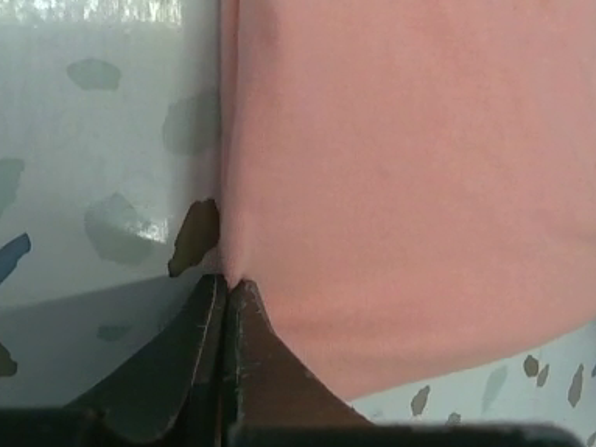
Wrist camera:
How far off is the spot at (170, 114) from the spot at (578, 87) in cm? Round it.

16cm

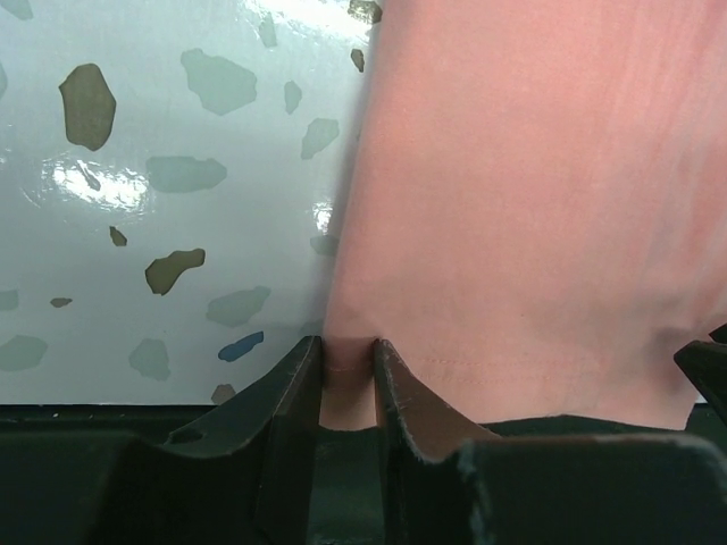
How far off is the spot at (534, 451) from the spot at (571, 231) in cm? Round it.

14cm

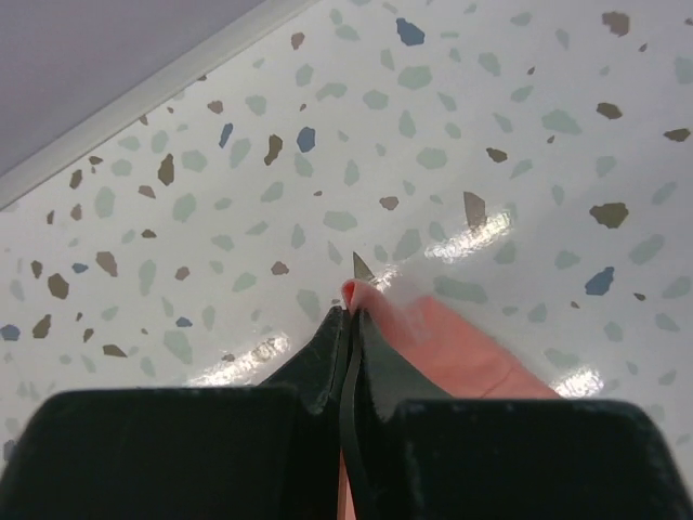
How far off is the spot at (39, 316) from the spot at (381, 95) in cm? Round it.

27cm

